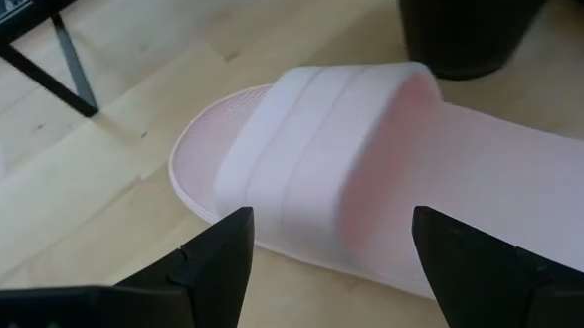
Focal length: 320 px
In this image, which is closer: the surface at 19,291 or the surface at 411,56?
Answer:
the surface at 19,291
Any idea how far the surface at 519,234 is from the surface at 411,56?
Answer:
11.9 centimeters
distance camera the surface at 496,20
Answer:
14.6 centimeters
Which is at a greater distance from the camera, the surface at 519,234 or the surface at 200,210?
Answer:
the surface at 200,210
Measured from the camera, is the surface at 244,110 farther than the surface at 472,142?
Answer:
yes
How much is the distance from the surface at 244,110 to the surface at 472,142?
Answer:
12.0 centimeters
